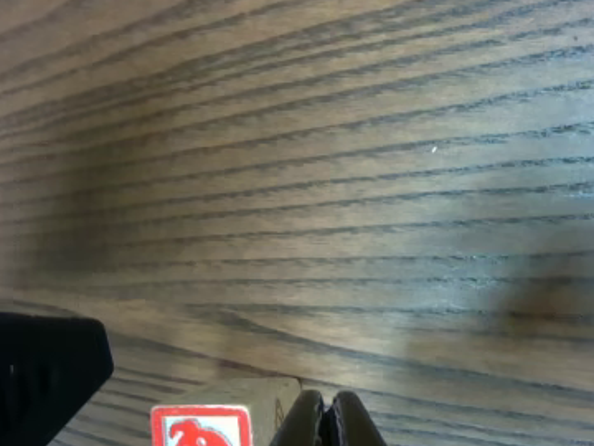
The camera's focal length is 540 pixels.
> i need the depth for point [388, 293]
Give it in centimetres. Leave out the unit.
14.5
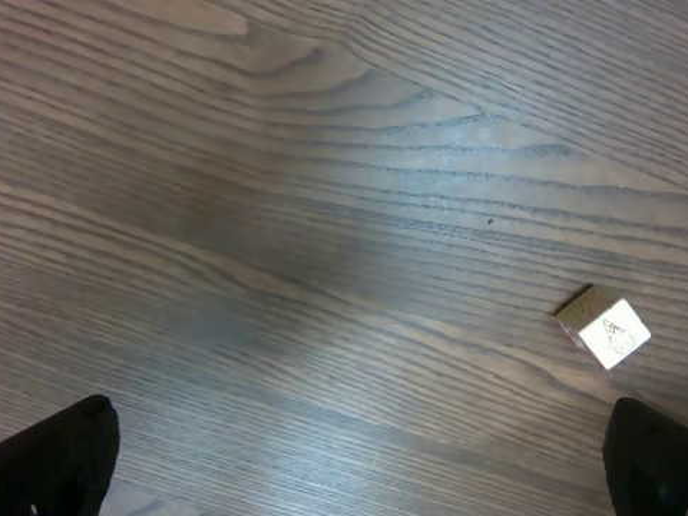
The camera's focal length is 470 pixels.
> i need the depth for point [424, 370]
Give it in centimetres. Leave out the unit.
27.9
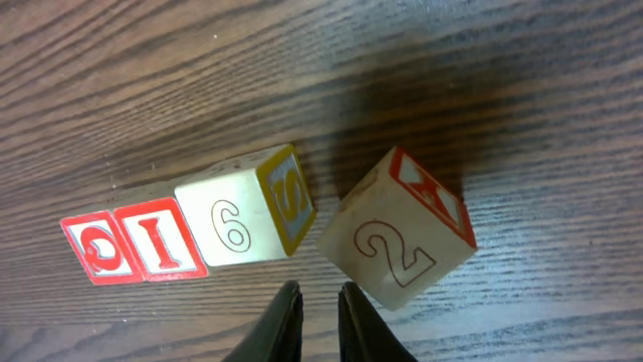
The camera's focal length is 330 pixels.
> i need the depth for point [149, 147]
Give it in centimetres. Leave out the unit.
13.6
